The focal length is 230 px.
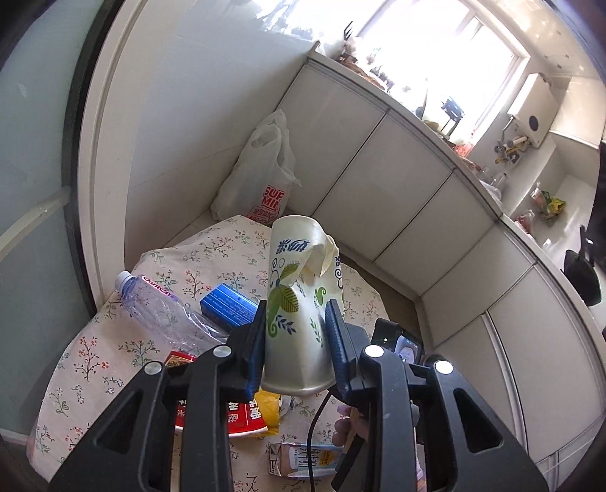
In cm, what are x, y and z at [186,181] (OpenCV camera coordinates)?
(-32.0, -19.7, 59.4)

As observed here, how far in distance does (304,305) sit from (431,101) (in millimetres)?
1572

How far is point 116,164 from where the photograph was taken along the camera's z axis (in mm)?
167

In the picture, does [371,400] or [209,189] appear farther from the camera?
[209,189]

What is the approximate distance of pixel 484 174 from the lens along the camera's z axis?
1163 millimetres

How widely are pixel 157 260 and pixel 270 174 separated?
0.59 metres

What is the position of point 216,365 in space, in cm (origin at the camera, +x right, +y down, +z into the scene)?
(-2.7, 3.8, 6.7)

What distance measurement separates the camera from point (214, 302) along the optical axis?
0.32 meters

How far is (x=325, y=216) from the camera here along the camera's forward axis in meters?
1.11

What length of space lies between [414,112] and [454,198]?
722 millimetres

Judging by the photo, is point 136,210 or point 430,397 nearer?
point 430,397

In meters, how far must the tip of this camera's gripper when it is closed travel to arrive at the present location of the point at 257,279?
0.33

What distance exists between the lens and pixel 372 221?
1.07 meters

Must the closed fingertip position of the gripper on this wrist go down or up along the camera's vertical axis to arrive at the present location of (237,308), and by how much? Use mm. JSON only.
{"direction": "down", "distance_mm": 50}

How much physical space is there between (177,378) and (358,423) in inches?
7.54

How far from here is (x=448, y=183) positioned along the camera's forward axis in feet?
2.92

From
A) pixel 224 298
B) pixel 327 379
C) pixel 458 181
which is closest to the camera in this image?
pixel 327 379

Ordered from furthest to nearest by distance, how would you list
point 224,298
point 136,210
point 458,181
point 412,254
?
point 412,254
point 458,181
point 136,210
point 224,298

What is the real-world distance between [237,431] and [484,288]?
112.6 centimetres

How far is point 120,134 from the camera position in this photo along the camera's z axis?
14.8 centimetres

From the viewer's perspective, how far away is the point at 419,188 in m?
0.94

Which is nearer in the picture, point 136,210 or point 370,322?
point 136,210

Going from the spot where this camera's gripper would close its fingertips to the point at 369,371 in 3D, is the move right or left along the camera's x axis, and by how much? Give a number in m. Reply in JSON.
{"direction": "right", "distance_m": 0.024}

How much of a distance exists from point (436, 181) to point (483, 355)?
2.589 feet

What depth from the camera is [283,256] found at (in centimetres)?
11.4

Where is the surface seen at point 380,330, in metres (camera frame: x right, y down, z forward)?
(0.090, 0.088, 0.235)

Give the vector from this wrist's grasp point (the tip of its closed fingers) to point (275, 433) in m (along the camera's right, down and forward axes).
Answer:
(-0.028, 0.198, 0.098)
